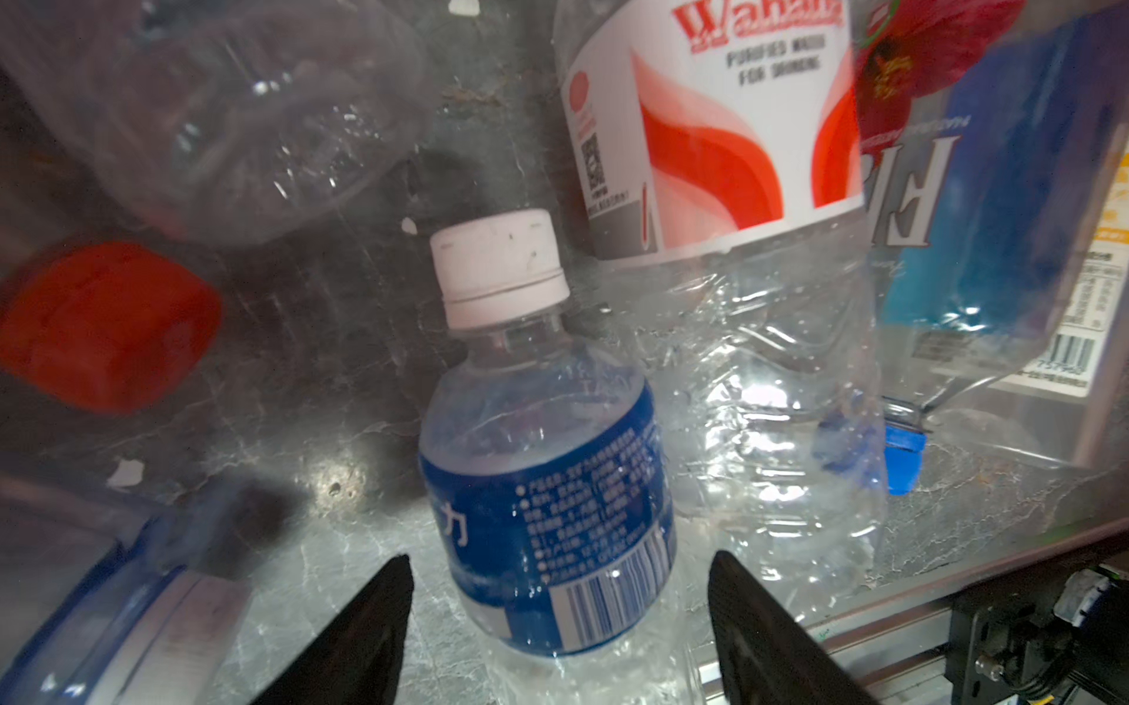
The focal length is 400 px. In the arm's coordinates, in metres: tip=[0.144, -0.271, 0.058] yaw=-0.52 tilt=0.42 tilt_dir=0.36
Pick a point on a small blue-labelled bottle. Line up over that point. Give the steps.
Small blue-labelled bottle: at (544, 488)
Spot straight below the gripper: (556, 579)
Gap right in the picture ≈ -0.005 m
Gap up in the picture ≈ 0.026 m
Picture right, in the arm's axes = (cos(yaw), sin(yaw)) = (cos(-0.52), sin(-0.52)) = (0.868, -0.497)
Picture up, in the arm's axes = (-sin(yaw), cos(yaw)) = (0.497, 0.868)
Move = gap right * picture right + gap up * picture up = -0.005 * (0.868, -0.497) + 0.026 * (0.497, 0.868) = (0.009, 0.025) m
Goal = tip + move = (0.144, -0.271) + (0.009, 0.025) = (0.153, -0.246) m
Distance to move = sqrt(0.009^2 + 0.025^2) = 0.027 m
Already lined up (within 0.02 m)? 0.027 >= 0.02, so no
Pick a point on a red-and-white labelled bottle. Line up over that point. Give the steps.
Red-and-white labelled bottle: at (715, 134)
Spot straight below the gripper: (556, 579)
Gap right in the picture ≈ 0.031 m
Gap up in the picture ≈ 0.093 m
Picture right, in the arm's axes = (cos(yaw), sin(yaw)) = (cos(-0.52), sin(-0.52)) = (0.868, -0.497)
Picture up, in the arm's axes = (-sin(yaw), cos(yaw)) = (0.497, 0.868)
Move = gap right * picture right + gap up * picture up = 0.031 * (0.868, -0.497) + 0.093 * (0.497, 0.868) = (0.073, 0.065) m
Goal = tip + move = (0.144, -0.271) + (0.073, 0.065) = (0.217, -0.206) m
Distance to move = sqrt(0.073^2 + 0.065^2) = 0.098 m
Already lined up (within 0.02 m)? 0.098 >= 0.02, so no
